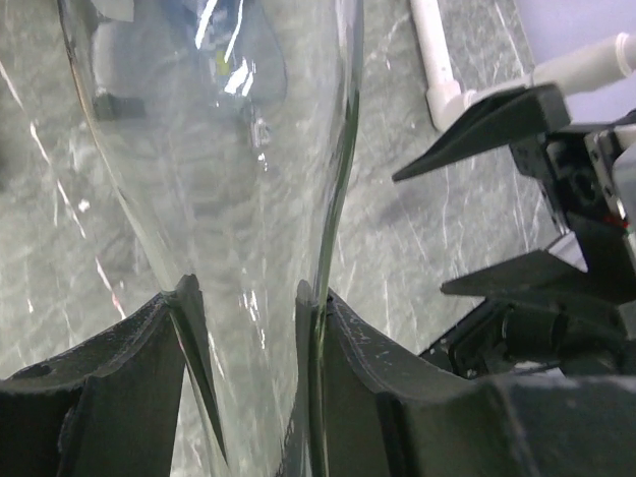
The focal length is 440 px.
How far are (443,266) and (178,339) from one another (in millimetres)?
402

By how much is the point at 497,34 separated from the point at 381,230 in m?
0.325

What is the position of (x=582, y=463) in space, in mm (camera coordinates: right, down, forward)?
(18, 16, 32)

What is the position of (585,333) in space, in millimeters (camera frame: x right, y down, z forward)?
(240, 85, 419)

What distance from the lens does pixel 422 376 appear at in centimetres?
7.5

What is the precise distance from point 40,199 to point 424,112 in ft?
1.252

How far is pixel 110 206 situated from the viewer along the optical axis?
0.979ft

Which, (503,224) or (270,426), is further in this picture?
(503,224)

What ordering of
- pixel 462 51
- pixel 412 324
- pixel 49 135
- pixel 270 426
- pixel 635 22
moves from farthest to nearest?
1. pixel 635 22
2. pixel 462 51
3. pixel 412 324
4. pixel 49 135
5. pixel 270 426

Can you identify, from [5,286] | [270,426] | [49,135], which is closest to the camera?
[270,426]

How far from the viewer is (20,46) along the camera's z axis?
0.274m

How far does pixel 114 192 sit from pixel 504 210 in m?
0.443

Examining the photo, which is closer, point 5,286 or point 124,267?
point 5,286

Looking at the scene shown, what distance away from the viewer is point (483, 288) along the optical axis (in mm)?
310

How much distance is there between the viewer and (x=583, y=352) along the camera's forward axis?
421 millimetres

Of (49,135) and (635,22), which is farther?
(635,22)

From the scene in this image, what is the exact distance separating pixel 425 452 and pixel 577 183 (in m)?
0.256

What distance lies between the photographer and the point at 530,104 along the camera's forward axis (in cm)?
22.4

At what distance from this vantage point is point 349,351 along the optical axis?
8.9 cm

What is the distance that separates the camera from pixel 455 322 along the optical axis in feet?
1.601

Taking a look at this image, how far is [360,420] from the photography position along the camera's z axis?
73mm

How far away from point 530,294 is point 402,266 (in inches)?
6.74

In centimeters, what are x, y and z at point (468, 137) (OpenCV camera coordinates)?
(8.7, -5.9, 26.8)
